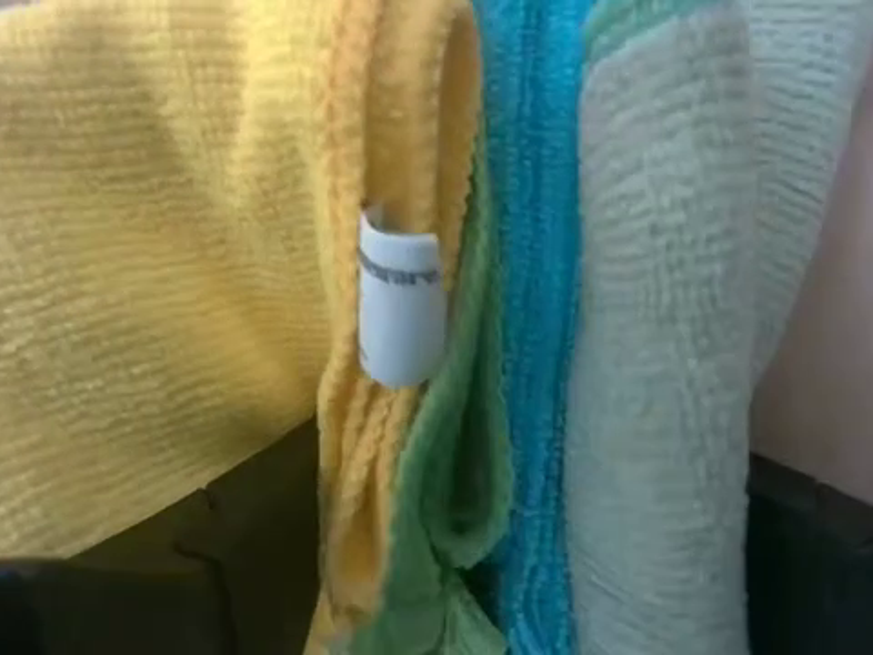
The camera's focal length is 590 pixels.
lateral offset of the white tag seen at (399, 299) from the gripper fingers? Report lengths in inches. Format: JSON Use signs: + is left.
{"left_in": 0.6}
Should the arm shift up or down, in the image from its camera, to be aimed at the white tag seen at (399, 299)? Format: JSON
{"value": "up"}
